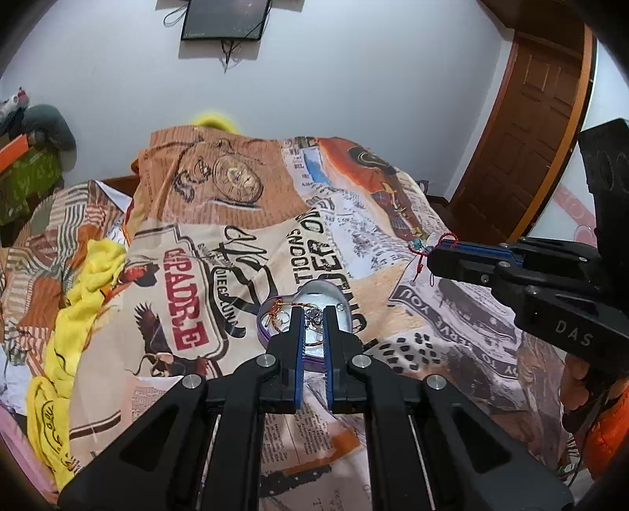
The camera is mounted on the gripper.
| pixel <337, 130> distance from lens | 136.2 centimeters. |
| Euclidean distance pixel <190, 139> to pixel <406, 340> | 55.9 centimeters. |
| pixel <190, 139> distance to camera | 44.9 centimeters. |
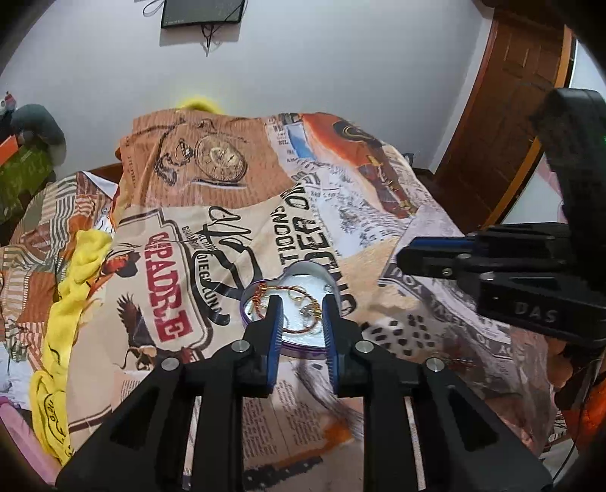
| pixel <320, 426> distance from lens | 15.8 centimeters. |
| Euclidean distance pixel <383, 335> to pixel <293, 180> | 38.1 centimeters. |
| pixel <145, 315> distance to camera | 18.4 centimeters. |
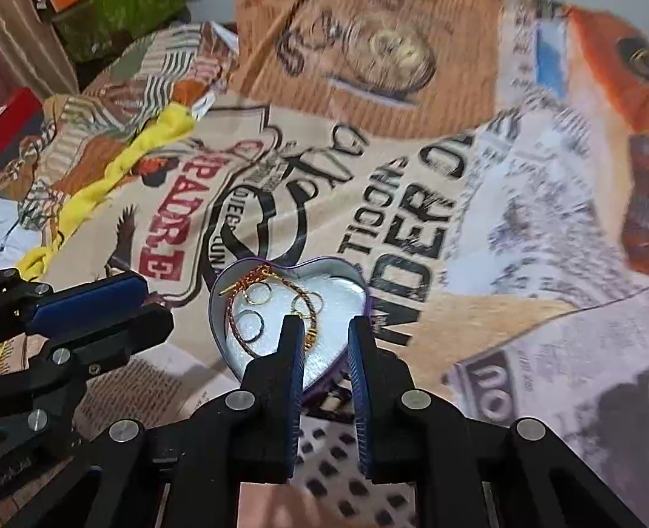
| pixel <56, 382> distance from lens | 9.4 centimeters. |
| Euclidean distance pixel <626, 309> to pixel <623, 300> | 0.8 centimeters. |
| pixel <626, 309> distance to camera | 19.9 centimeters. |
